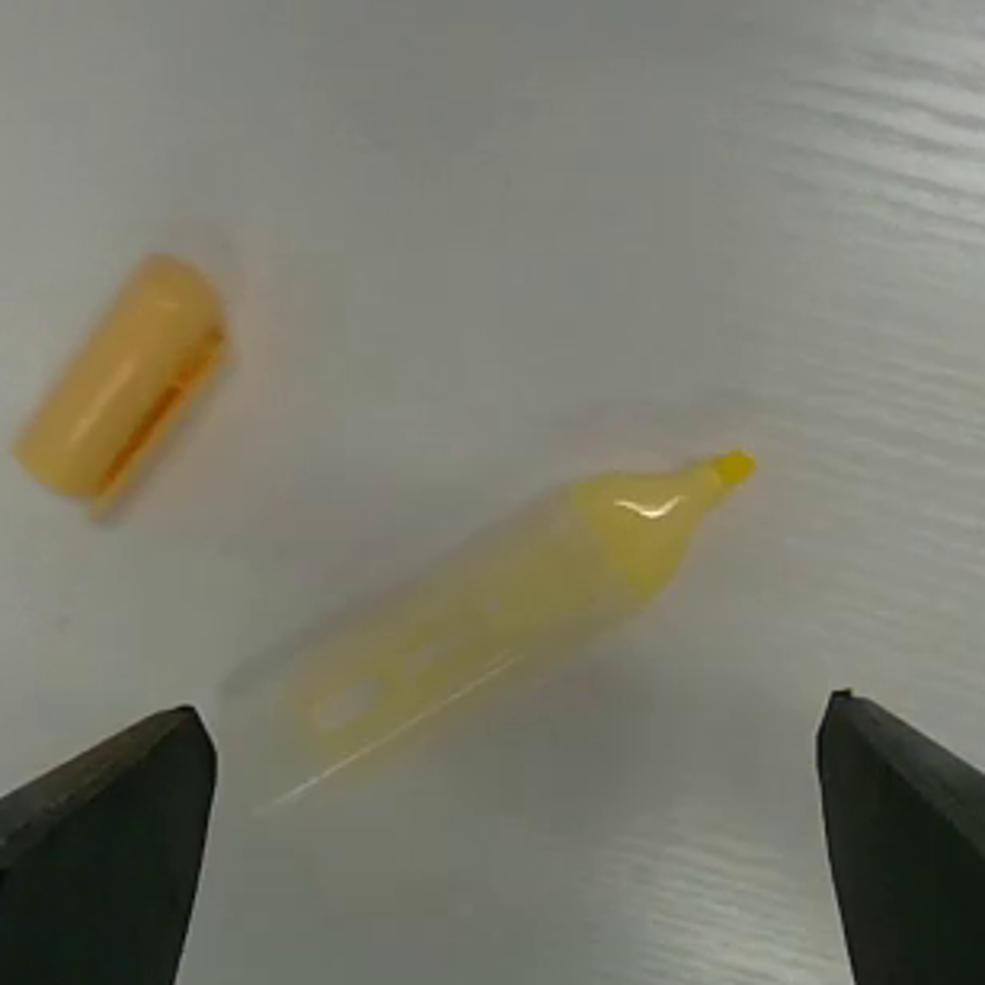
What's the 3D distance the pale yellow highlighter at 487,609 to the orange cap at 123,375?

3 inches

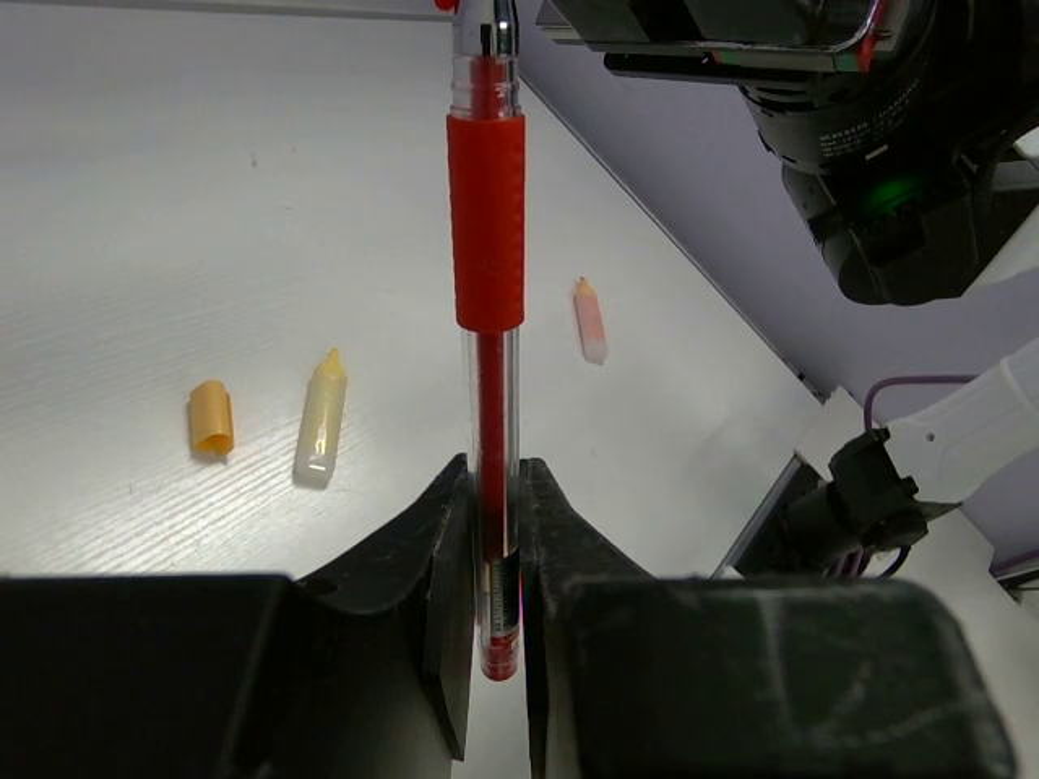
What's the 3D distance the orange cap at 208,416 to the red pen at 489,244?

13 inches

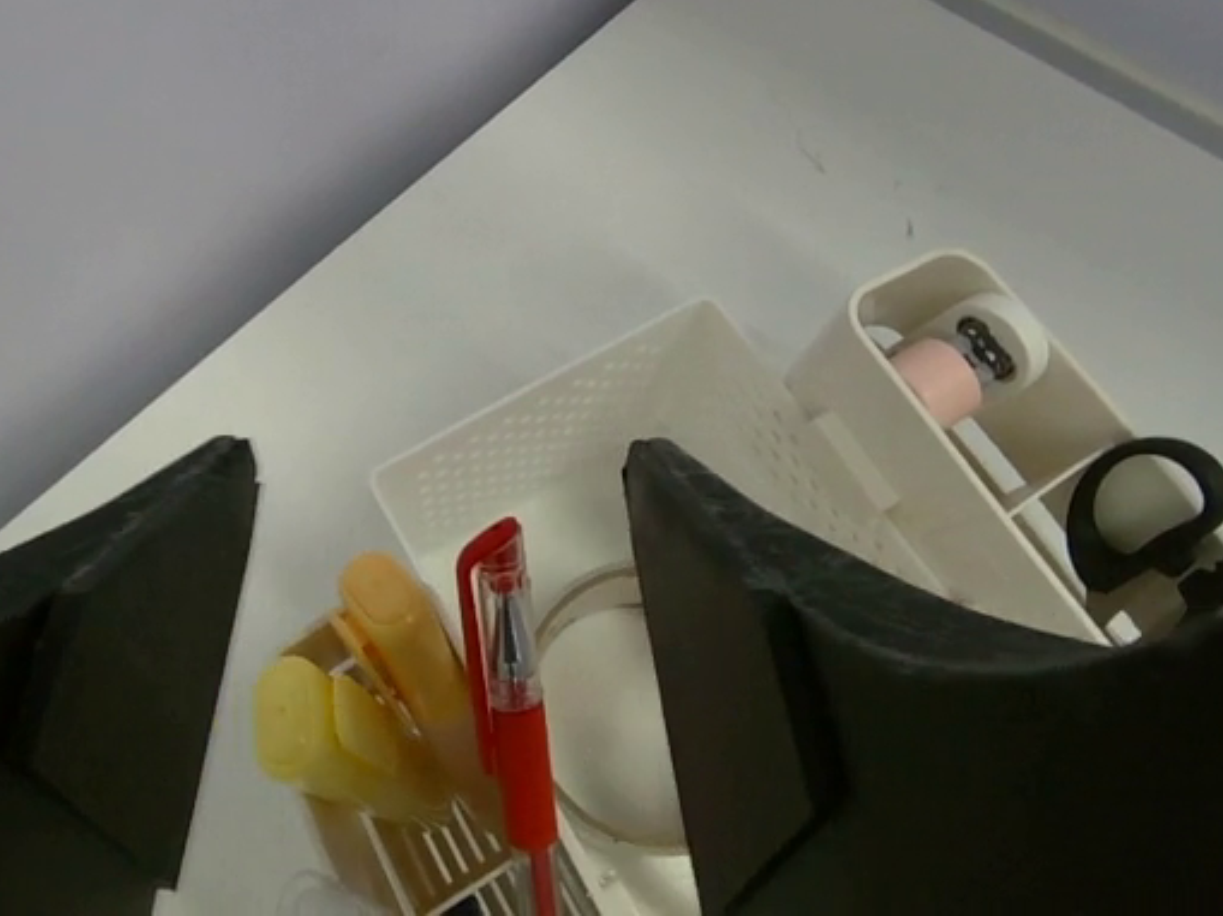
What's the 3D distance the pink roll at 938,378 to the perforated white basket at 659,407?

5 inches

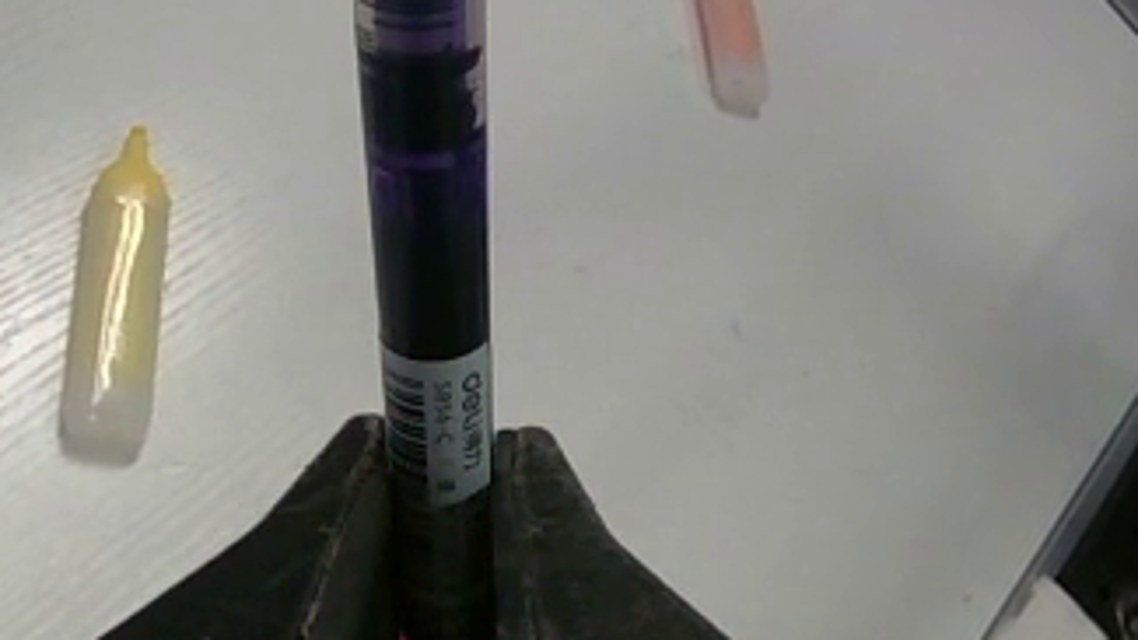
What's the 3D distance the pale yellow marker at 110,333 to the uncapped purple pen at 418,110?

12 inches

